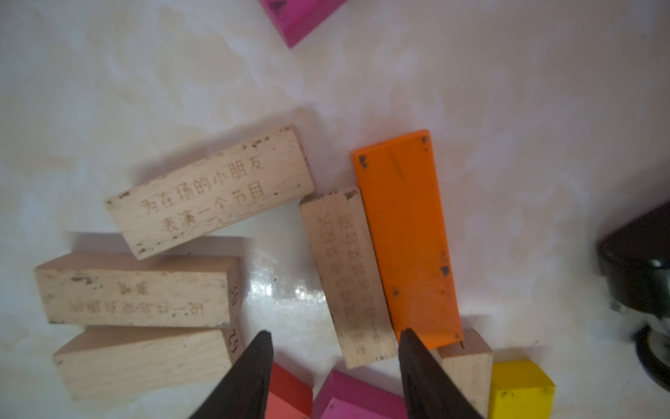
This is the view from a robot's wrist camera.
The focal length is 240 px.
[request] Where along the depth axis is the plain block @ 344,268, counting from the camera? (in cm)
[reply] 9.7 cm.
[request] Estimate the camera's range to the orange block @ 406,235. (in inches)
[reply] 3.7 in.
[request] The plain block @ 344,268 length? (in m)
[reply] 0.077 m.
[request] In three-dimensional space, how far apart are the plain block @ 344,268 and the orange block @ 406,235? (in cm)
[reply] 2.8 cm.
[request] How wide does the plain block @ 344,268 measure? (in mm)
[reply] 24 mm.
